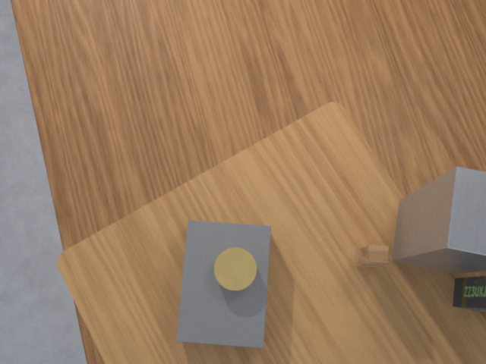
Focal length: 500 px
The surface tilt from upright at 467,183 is 90°.
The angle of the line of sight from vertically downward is 13°.
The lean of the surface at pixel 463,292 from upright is 0°.
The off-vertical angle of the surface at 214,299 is 90°.
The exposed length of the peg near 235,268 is 1.7 cm.
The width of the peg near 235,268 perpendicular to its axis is 4.3 cm.
